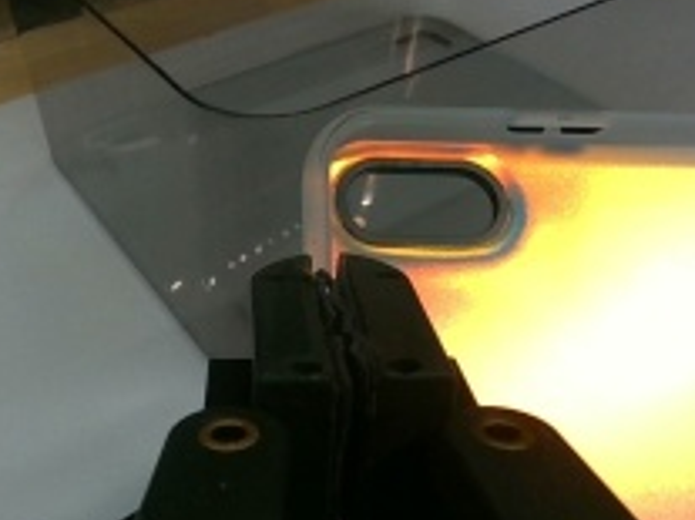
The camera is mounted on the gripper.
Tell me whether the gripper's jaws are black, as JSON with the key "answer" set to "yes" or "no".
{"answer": "yes"}
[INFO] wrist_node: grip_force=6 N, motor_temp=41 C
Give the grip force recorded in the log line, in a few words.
6 N
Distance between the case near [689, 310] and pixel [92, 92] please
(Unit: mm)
170
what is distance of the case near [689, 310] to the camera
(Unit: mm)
109
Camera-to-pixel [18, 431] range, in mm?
205
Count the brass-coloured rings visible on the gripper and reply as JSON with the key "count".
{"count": 2}
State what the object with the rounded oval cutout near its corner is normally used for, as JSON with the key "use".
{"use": "protecting a phone"}
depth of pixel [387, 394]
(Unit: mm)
74
